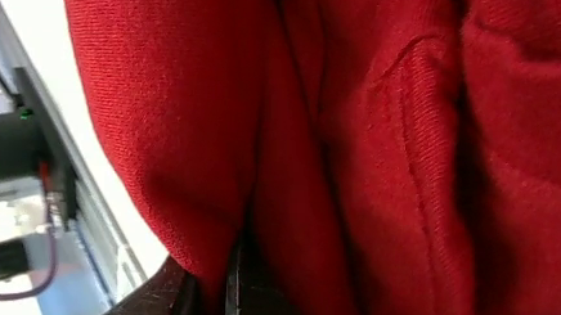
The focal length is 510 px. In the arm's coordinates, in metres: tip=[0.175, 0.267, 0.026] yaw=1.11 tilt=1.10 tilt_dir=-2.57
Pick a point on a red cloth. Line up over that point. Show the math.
Red cloth: at (375, 68)
Spot straight below the gripper: (264, 228)
Error right in the image ~ 0.046 m
Error up in the image ~ 0.058 m
Image right, in the arm's axes = (cos(yaw), sin(yaw)) = (cos(1.11), sin(1.11)) = (0.445, 0.896)
Image up, in the arm's axes = (-sin(yaw), cos(yaw)) = (-0.896, 0.445)
Move = error right * image right + error up * image up = 0.046 * (0.445, 0.896) + 0.058 * (-0.896, 0.445) = (-0.031, 0.067) m
New position = tip + move = (0.175, 0.267) + (-0.031, 0.067) = (0.144, 0.334) m
Length of the move = sqrt((-0.031)**2 + 0.067**2) = 0.074 m
Lined up before the move (within 0.02 m)? 0.074 >= 0.02, so no
